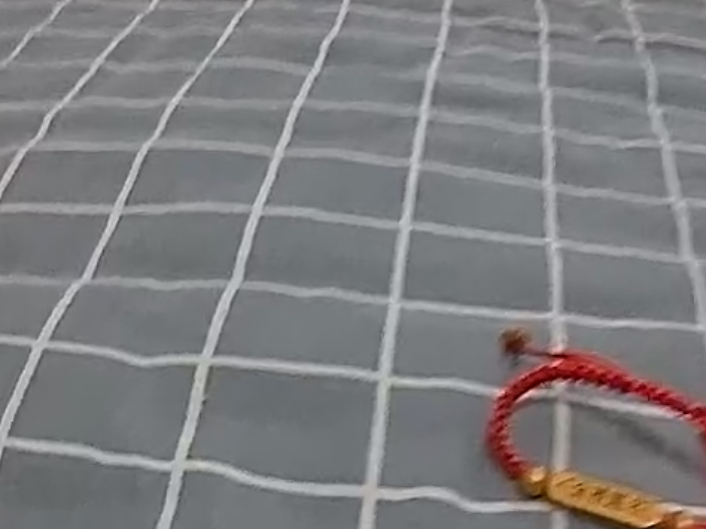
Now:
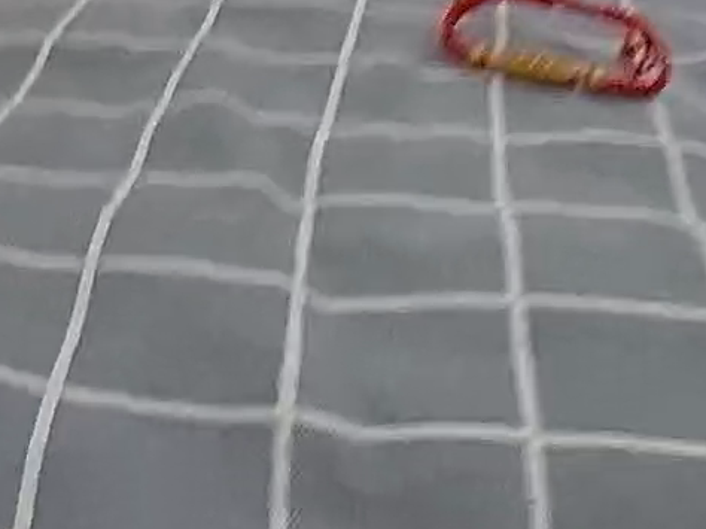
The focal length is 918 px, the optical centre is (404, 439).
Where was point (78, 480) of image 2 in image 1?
out of view
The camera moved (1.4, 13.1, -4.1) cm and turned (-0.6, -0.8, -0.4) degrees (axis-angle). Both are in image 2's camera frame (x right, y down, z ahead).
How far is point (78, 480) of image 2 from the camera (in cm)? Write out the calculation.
In image 1: out of view, so can't triangulate
Estimated depth ≈ 16.9 cm
